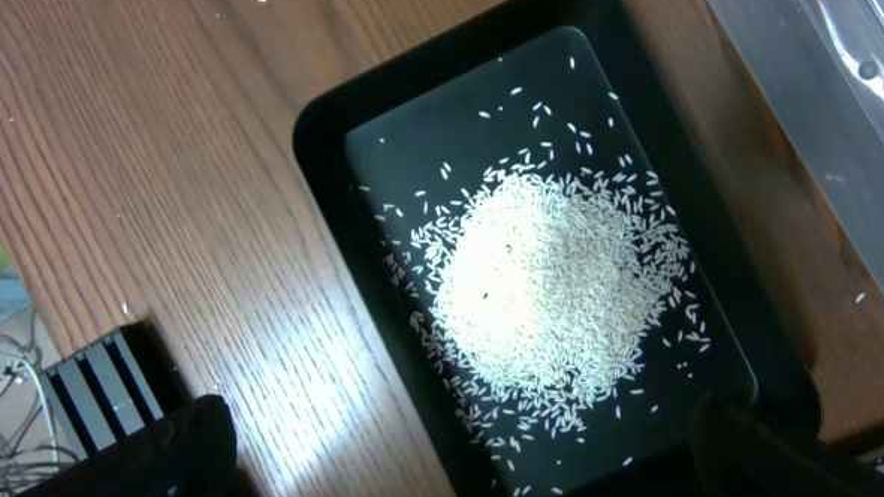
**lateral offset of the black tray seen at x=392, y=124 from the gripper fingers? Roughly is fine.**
left by 39 mm

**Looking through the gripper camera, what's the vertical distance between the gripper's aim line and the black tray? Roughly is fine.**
up by 11 mm

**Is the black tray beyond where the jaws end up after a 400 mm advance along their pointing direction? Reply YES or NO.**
NO

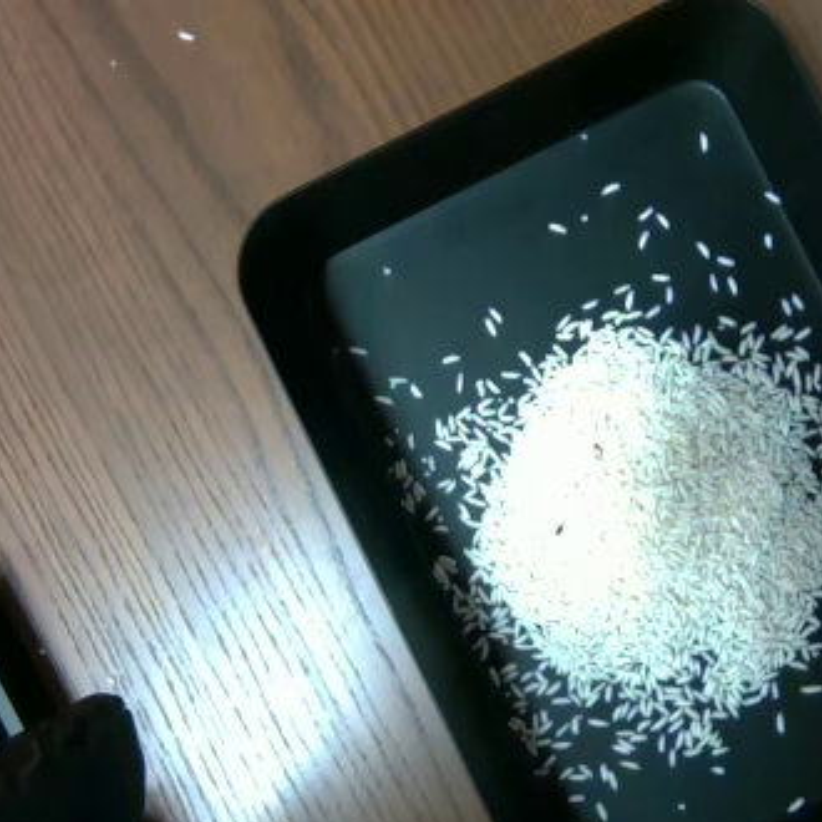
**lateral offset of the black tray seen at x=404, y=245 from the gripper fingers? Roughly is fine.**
left by 39 mm

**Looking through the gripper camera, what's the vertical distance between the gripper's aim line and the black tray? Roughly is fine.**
up by 11 mm

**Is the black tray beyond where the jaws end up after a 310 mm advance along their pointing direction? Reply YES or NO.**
NO

